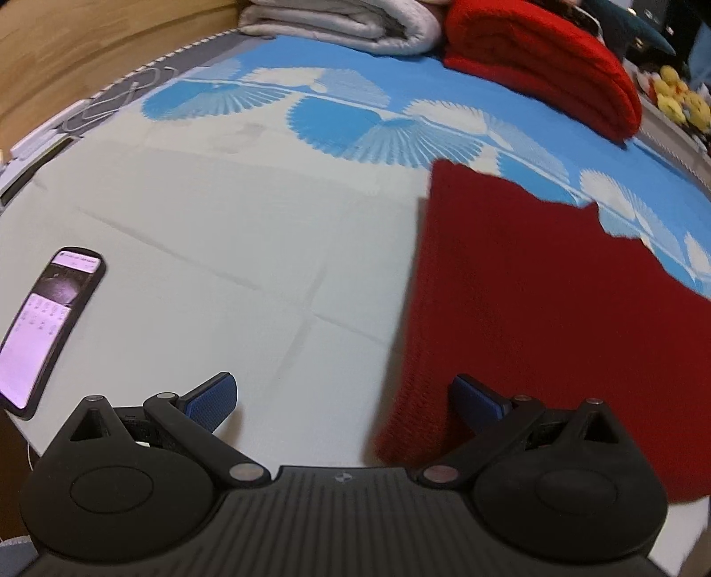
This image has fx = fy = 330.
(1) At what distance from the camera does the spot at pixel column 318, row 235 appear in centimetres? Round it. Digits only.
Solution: 28
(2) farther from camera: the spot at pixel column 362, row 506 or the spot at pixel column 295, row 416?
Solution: spot at pixel column 295, row 416
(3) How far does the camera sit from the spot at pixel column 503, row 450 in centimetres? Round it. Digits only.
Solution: 7
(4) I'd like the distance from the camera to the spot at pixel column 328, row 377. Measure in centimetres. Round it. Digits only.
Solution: 21
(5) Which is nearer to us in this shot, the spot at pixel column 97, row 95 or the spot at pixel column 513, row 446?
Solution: spot at pixel column 513, row 446
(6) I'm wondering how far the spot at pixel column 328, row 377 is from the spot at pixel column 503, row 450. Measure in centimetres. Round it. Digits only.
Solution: 15
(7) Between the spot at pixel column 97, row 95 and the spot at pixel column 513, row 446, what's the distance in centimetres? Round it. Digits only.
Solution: 86
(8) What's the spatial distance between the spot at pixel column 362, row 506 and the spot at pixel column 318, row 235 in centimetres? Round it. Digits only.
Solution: 25
